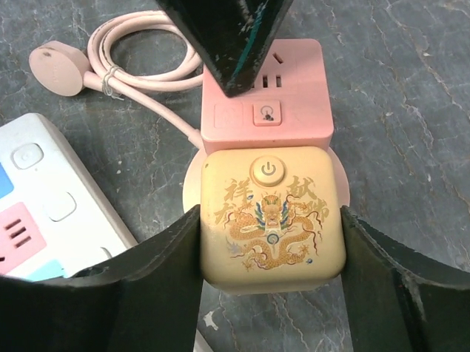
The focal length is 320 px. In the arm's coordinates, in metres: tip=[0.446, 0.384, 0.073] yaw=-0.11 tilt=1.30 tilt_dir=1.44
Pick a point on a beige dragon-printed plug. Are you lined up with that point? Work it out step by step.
Beige dragon-printed plug: pixel (271, 219)
Spot straight below the gripper: (273, 211)
Offset right in the image ≈ -0.003 m
Offset up in the image ≈ -0.010 m
Image right, in the arm's axes = (cos(yaw), sin(yaw)) = (cos(-0.11), sin(-0.11)) = (0.994, -0.110)
Image up, in the arm's axes = (-sin(yaw), cos(yaw)) = (0.110, 0.994)
Move = offset right × image right + offset up × image up = -0.003 × (0.994, -0.110) + (-0.010) × (0.110, 0.994) = (-0.004, -0.010) m
New position = tip + move = (0.446, 0.384) + (-0.004, -0.010) = (0.442, 0.374) m
Distance to move = √((-0.004)² + (-0.010)²) = 0.011 m
Lined up (within 0.02 m)? 0.011 < 0.02, so yes
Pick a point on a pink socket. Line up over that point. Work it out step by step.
Pink socket: pixel (264, 107)
Spot straight below the gripper: (273, 211)
Offset right in the image ≈ -0.006 m
Offset up in the image ≈ 0.040 m
Image right, in the arm's axes = (cos(yaw), sin(yaw)) = (cos(-0.11), sin(-0.11)) = (0.994, -0.110)
Image up, in the arm's axes = (-sin(yaw), cos(yaw)) = (0.110, 0.994)
Move = offset right × image right + offset up × image up = -0.006 × (0.994, -0.110) + 0.040 × (0.110, 0.994) = (-0.002, 0.040) m
New position = tip + move = (0.446, 0.384) + (-0.002, 0.040) = (0.444, 0.424) m
Distance to move = √((-0.002)² + 0.040²) = 0.040 m
Lined up before moving (within 0.02 m)? 0.040 ≥ 0.02, so no
